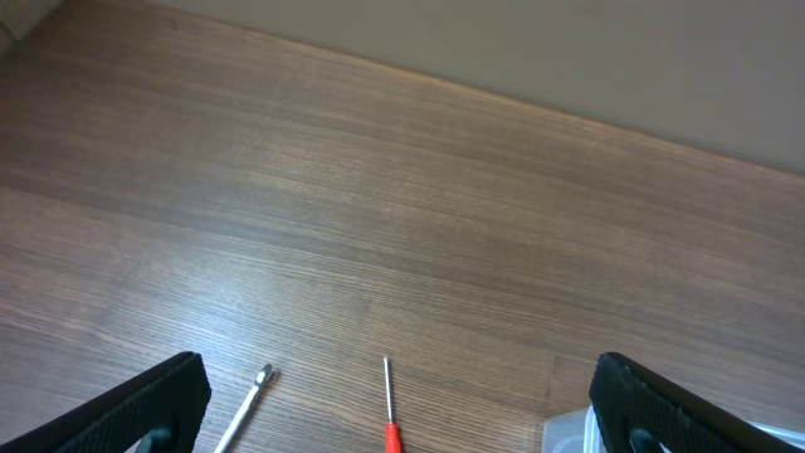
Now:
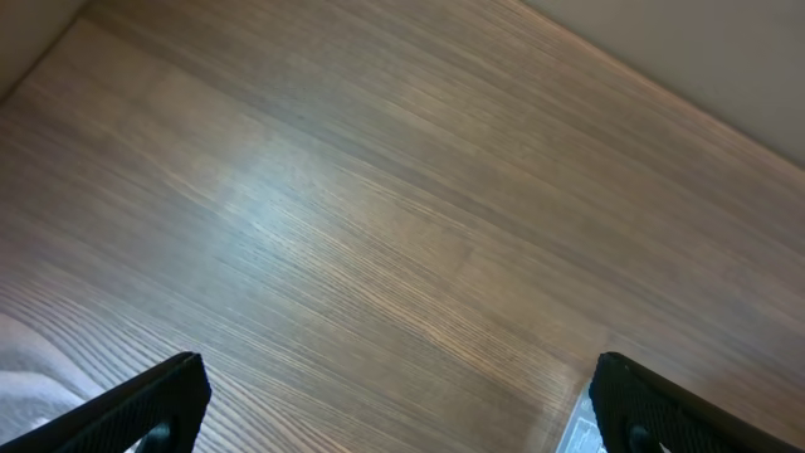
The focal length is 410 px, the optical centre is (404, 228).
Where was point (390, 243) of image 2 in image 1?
[273, 318]
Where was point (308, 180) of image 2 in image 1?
[167, 271]
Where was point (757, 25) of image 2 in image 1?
[573, 20]
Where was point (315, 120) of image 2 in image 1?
[170, 207]
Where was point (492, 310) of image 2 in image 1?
[409, 365]
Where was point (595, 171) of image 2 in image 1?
[484, 190]
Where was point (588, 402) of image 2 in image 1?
[555, 448]
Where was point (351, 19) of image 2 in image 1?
[202, 106]
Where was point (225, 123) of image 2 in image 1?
[64, 233]
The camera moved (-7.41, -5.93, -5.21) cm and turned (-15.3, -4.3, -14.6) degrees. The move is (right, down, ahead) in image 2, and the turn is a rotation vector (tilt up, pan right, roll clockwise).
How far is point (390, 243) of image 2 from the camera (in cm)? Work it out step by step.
In image 1: (273, 318)
Lens distortion: small
With the camera's turn undone = (273, 318) rotated by (15.3, 4.3, 14.6) degrees = (303, 177)
Disparity in x = 303 - 390 = -87 px
Pixels from centre = 303 - 404 = -101 px
Depth = (focal length * move right - pixels from centre * move ahead) / disparity = (410 * (-7.41) - (-101) * (-5.21)) / (-87) = (-3038.1 - 526.21) / (-87) = -3564.31 / (-87) = 41.0 cm
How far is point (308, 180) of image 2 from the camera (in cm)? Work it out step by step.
In image 1: (167, 271)
Lens distortion: small
With the camera's turn undone = (167, 271) rotated by (15.3, 4.3, 14.6) degrees = (211, 105)
Disparity in x = 211 - 308 = -97 px
Pixels from centre = 211 - 404 = -193 px
Depth = (focal length * move right - pixels from centre * move ahead) / disparity = (410 * (-7.41) - (-193) * (-5.21)) / (-97) = (-3038.1 - 1005.53) / (-97) = -4043.63 / (-97) = 41.7 cm
